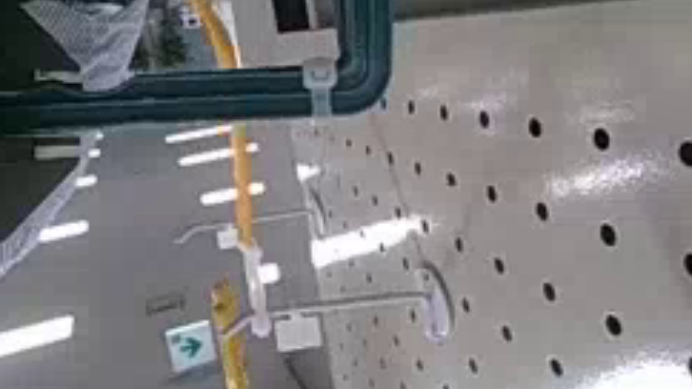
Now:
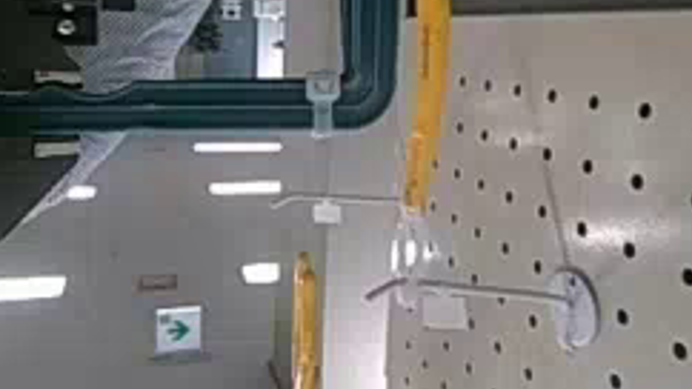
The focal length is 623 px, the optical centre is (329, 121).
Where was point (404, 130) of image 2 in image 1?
[300, 145]
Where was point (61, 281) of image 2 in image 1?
[68, 321]
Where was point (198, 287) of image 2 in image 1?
[204, 301]
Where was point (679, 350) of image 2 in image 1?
[506, 332]
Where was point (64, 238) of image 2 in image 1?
[65, 279]
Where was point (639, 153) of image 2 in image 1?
[447, 153]
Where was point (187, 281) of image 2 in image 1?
[192, 297]
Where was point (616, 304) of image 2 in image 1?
[460, 294]
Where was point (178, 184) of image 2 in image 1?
[166, 203]
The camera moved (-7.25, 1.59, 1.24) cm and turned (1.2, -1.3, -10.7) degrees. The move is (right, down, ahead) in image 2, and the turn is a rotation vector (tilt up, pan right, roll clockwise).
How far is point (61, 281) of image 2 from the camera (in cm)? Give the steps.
Match in image 1: (68, 321)
Lens distortion: small
Corrected for the turn = (68, 321) rotated by (-1.2, 1.3, 10.7) degrees = (49, 283)
Shift in x = 49 − 61 = -12 px
Pixels from centre = 49 − 329 = -280 px
Depth = (focal length × move right − pixels from centre × move ahead) ÷ shift = (623 × (-7.25) − (-280) × 1.24) ÷ (-12) = (-4516.75 − (-347.2)) ÷ (-12) = -4169.55 ÷ (-12) = 347.5 cm
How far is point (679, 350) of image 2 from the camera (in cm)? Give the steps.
Match in image 1: (506, 332)
Lens distortion: small
Corrected for the turn = (506, 332) rotated by (-1.2, 1.3, 10.7) degrees = (479, 379)
Shift in x = 479 − 679 = -200 px
Pixels from centre = 479 − 329 = 150 px
Depth = (focal length × move right − pixels from centre × move ahead) ÷ shift = (623 × (-7.25) − 150 × 1.24) ÷ (-200) = (-4516.75 − 186) ÷ (-200) = -4702.75 ÷ (-200) = 23.5 cm
